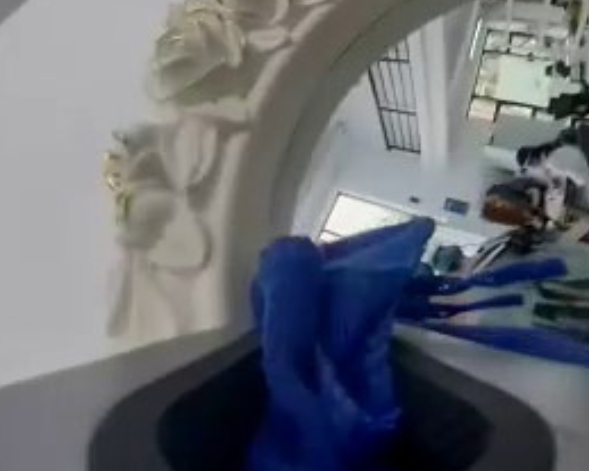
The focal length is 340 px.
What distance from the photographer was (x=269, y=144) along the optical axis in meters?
0.146

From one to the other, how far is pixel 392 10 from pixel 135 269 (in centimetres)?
19.4

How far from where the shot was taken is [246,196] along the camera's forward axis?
0.438 feet

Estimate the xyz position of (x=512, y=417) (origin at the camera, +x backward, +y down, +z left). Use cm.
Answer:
(-6.2, 3.9, -4.3)

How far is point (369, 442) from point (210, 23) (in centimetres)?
17.2

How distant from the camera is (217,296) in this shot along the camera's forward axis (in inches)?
4.45

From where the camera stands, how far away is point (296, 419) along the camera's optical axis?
0.089 meters

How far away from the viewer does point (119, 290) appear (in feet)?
0.386

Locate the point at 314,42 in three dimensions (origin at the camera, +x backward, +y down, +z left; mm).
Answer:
(-153, -95, -10)

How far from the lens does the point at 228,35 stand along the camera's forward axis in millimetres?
139

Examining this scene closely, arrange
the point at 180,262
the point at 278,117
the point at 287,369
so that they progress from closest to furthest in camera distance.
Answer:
the point at 287,369
the point at 180,262
the point at 278,117

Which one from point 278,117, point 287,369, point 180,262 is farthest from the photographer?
point 278,117

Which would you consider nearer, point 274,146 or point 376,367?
point 376,367

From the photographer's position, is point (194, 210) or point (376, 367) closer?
point (376, 367)

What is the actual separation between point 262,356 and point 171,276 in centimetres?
4.3

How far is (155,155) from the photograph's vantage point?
12.5 centimetres

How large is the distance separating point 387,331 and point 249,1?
0.512 ft

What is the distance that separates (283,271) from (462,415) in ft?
0.187

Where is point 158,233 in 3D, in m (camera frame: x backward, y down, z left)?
(-0.119, 0.000, 0.048)

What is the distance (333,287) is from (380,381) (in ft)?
0.096

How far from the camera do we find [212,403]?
0.082m

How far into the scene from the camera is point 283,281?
97mm

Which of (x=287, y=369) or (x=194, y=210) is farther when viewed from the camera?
(x=194, y=210)
